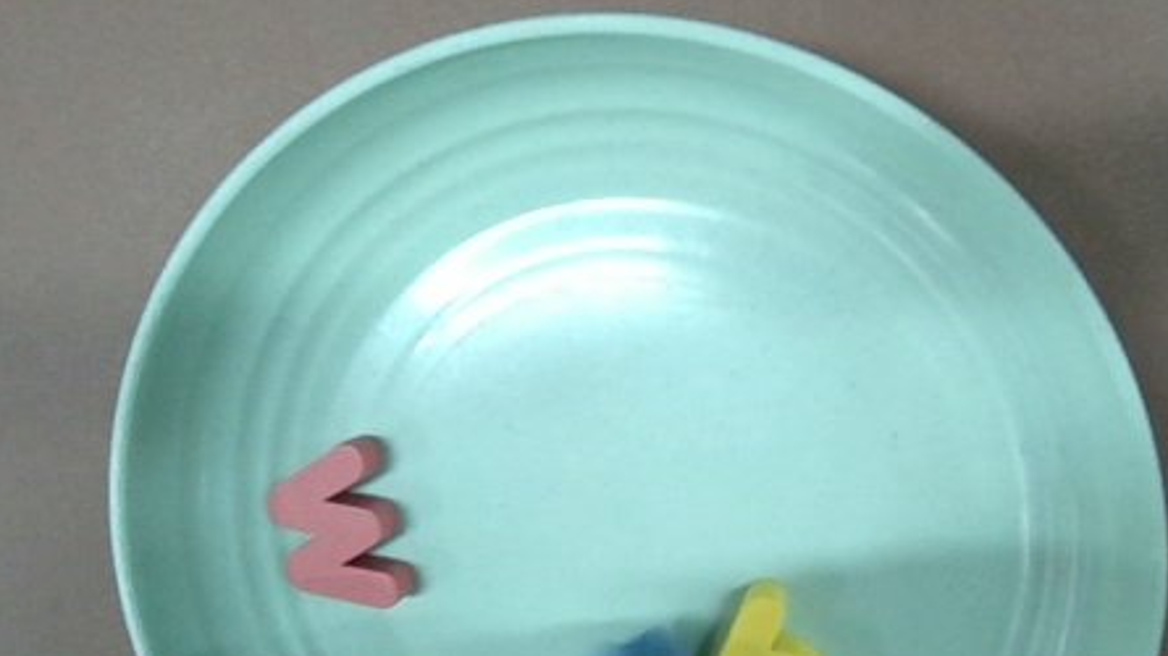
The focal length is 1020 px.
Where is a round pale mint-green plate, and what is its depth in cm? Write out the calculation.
Pixel: (686, 321)
Endpoints: (117, 435), (1153, 451)
Apparent span = √((1153 − 117)² + (451 − 435)²) = 1036 px
Physical span ≈ 19.2 cm
Distance from the camera = focal length × physical span ÷ apparent span = 1020 × 19.2 ÷ 1036 = 18.9 cm
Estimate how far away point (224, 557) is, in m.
0.214
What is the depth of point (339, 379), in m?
0.209
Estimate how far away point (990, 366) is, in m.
0.188
